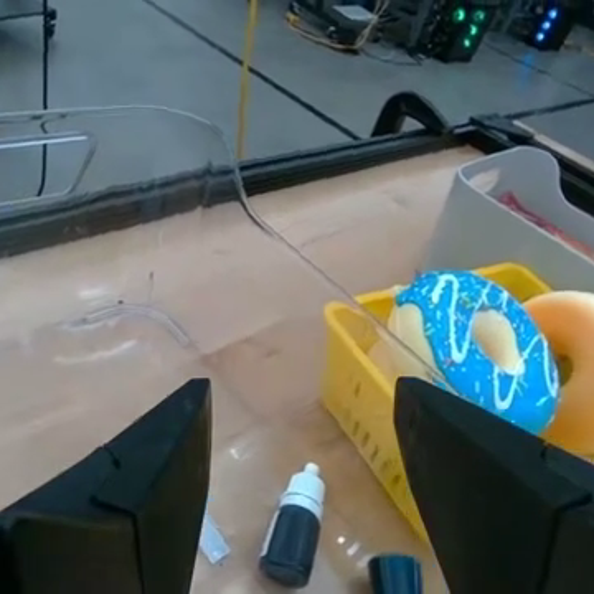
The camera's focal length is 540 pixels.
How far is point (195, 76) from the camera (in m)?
2.831
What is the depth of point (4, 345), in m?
0.254
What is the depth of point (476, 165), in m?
0.357
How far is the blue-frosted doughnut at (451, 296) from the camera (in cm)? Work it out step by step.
Physical size ≈ 7.8 cm
Edges: (434, 273), (539, 431)
Size in pixels = √((539 − 434)² + (431 − 273)²) = 190 px
Distance from the camera = focal length × physical size ÷ size in pixels = 540 × 7.8 ÷ 190 = 22.2 cm
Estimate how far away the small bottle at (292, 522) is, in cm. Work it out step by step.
Physical size ≈ 1.9 cm
Edges: (273, 518), (320, 530)
Size in pixels = √((320 − 273)² + (530 − 518)²) = 49 px
Distance from the camera = focal length × physical size ÷ size in pixels = 540 × 1.9 ÷ 49 = 20.9 cm
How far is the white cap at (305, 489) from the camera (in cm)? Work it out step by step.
Physical size ≈ 1.8 cm
Edges: (301, 505), (314, 464)
Size in pixels = √((314 − 301)² + (505 − 464)²) = 43 px
Distance from the camera = focal length × physical size ÷ size in pixels = 540 × 1.8 ÷ 43 = 22.6 cm
